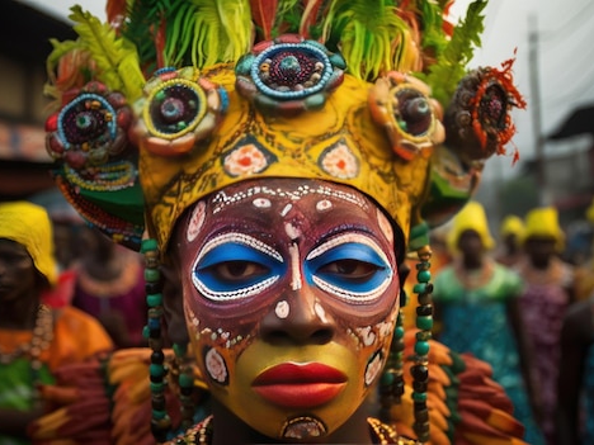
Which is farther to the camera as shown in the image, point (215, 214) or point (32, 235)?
point (32, 235)

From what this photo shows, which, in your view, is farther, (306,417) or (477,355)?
(477,355)

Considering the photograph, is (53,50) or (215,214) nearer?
(215,214)

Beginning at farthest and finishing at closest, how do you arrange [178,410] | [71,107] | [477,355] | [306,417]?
1. [477,355]
2. [178,410]
3. [71,107]
4. [306,417]

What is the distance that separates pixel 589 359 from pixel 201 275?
2.72m

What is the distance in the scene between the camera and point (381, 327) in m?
1.67

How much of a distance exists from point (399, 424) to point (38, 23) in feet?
24.2

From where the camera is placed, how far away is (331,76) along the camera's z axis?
5.63 feet

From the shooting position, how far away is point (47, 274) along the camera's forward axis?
7.63 feet

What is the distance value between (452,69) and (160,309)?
109 centimetres

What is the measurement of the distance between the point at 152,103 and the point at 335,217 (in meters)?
0.57

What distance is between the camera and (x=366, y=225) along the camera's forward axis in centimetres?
169

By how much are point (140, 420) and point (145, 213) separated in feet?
2.58

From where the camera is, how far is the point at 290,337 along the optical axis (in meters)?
1.55

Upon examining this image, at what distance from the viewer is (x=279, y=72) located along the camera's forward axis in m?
1.71

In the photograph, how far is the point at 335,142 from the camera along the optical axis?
174cm

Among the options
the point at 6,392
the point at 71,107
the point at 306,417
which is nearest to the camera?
the point at 306,417

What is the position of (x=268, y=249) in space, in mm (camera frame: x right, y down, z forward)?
(-69, 64, 1616)

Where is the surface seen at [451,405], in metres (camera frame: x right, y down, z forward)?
(0.54, 0.64, 2.33)

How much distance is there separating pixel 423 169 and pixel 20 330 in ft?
7.13

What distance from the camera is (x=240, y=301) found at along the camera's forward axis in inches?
63.1

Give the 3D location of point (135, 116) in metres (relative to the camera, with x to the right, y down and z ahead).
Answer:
(-0.44, -0.29, 1.82)

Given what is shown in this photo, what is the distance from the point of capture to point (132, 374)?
2.43 meters
